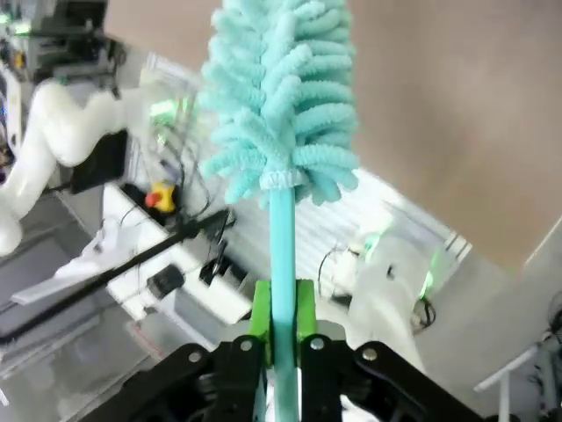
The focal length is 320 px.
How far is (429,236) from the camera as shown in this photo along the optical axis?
62.8 cm

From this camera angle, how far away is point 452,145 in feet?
1.435

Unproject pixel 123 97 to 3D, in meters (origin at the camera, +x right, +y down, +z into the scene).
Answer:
(-0.420, -0.324, 0.736)

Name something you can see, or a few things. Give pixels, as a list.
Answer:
- fluffy teal duster (281, 97)

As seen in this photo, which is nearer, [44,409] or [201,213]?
[201,213]

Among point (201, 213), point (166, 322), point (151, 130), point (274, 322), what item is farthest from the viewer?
point (166, 322)

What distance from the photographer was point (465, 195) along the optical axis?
0.453 metres

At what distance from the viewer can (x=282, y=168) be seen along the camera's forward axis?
0.395 ft

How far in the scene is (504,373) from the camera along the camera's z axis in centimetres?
133.0

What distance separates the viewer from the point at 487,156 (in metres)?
0.413

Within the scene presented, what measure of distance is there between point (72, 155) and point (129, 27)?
1.263ft

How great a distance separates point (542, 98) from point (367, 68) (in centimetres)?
28.9

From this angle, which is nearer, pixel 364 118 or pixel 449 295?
pixel 364 118

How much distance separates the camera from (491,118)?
0.390 m

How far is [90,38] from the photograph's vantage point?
173.0cm

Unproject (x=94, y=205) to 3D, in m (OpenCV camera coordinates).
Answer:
(-1.878, -0.131, 2.831)

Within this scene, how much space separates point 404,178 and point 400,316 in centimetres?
22.5

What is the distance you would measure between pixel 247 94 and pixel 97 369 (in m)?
3.043
